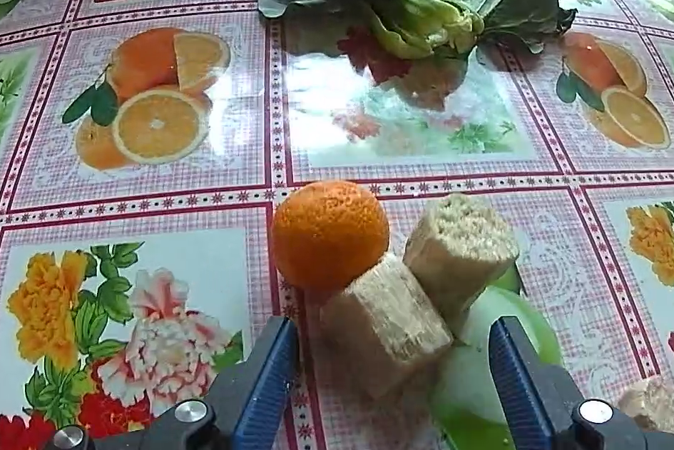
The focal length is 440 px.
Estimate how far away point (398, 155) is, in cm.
17.7
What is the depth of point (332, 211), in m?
0.120
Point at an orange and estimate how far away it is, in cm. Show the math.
Position in the image: (329, 229)
Endpoints: (279, 269), (375, 198)
Span in pixels = √((375 − 279)² + (269 − 198)²) = 119 px
Physical span ≈ 3.5 cm
Depth = focal length × physical span / span in pixels = 440 × 3.5 / 119 = 12.9 cm
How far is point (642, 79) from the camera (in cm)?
24.3
